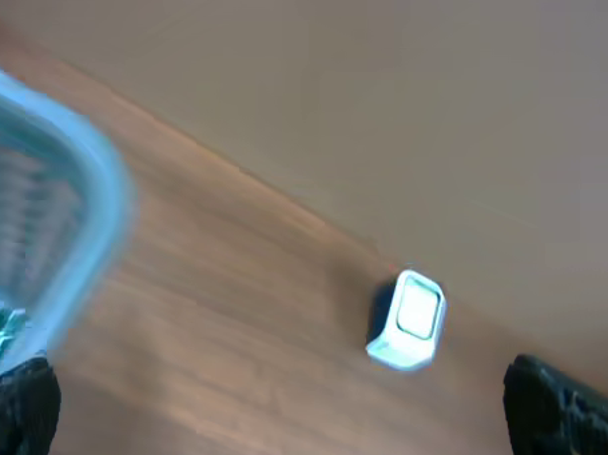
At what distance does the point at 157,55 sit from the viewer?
1.895 ft

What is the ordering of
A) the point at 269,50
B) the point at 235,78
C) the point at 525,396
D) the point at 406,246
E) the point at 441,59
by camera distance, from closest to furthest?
the point at 525,396
the point at 441,59
the point at 269,50
the point at 235,78
the point at 406,246

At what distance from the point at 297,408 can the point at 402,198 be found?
0.335 m

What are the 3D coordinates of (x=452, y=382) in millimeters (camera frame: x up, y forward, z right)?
(-254, 720, 242)

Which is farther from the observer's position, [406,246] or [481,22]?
[406,246]

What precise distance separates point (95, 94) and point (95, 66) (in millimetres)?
40

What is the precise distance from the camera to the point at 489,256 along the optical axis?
70.5 centimetres

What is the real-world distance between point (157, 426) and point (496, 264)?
1.826 feet

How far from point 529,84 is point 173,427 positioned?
0.549m

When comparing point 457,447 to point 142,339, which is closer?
point 142,339

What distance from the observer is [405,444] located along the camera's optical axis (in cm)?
61.5

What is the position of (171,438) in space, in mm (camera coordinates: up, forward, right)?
(-231, 464, -145)

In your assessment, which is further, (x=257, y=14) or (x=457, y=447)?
(x=457, y=447)

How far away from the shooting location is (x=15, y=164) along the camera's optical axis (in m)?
0.272

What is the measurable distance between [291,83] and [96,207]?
14.67 inches

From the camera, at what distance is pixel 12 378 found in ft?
0.252

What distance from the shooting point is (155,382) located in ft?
1.585

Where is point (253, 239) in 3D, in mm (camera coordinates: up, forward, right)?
(-18, 653, -77)

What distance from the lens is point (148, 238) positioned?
22.28 inches

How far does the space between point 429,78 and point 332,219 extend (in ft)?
0.959

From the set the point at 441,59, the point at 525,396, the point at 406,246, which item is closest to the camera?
the point at 525,396

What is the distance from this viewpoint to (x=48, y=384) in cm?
8.8

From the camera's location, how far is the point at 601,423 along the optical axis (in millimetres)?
71
